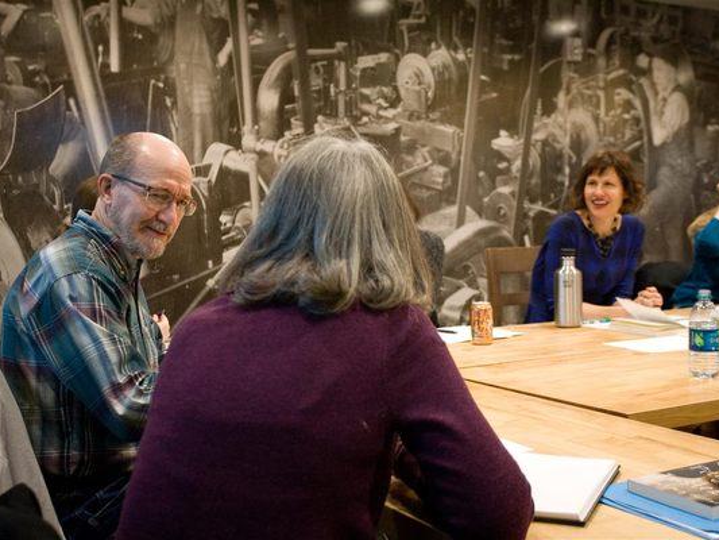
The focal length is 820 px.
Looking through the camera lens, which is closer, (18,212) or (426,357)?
(426,357)

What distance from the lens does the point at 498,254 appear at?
367 centimetres

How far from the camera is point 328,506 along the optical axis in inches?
40.1

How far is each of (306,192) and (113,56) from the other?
3.35 meters

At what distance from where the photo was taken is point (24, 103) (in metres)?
3.90

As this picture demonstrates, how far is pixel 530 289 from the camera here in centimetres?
356

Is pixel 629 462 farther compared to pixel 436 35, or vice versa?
pixel 436 35

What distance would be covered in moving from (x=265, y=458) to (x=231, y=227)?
366 centimetres

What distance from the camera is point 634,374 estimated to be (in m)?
2.08

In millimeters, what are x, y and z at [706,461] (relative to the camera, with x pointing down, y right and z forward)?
(314, 570, 1348)

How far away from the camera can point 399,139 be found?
202 inches

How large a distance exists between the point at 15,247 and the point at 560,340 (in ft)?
8.65

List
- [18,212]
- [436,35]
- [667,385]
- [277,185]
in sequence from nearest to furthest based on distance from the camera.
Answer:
[277,185]
[667,385]
[18,212]
[436,35]

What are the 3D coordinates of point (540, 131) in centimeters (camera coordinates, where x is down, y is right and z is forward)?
(-95, 124, 561)

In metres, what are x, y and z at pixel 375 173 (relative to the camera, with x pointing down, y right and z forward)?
(-0.14, 0.02, 1.17)

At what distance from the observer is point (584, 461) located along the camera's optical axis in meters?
1.33

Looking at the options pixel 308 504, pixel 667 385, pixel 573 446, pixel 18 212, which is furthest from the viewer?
pixel 18 212

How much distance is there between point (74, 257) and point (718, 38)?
6.16 meters

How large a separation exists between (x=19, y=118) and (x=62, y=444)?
2734mm

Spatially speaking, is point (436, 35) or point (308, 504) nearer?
point (308, 504)

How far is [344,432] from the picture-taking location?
101 centimetres

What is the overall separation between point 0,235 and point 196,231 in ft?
3.33

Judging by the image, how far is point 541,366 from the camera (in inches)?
88.0
